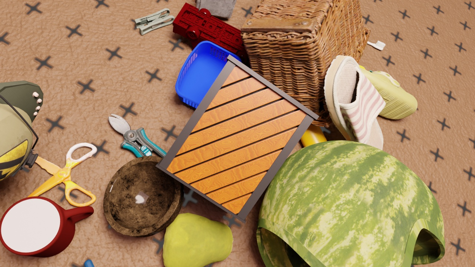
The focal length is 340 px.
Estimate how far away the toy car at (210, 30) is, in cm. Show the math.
Edges: (175, 18), (248, 64)
Physical size ≈ 16.7 cm
Size in pixels = √((248 - 175)² + (64 - 18)²) = 86 px
Distance = focal length × physical size / size in pixels = 340 × 16.7 / 86 = 66.0 cm
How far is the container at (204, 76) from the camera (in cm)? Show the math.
Edges: (227, 50), (180, 99)
Physical size ≈ 12.3 cm
Size in pixels = √((227 - 180)² + (99 - 50)²) = 68 px
Distance = focal length × physical size / size in pixels = 340 × 12.3 / 68 = 61.5 cm
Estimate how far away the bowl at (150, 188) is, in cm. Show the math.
Edges: (143, 156), (143, 236)
Physical size ≈ 12.3 cm
Size in pixels = 236 - 156 = 80 px
Distance = focal length × physical size / size in pixels = 340 × 12.3 / 80 = 52.3 cm
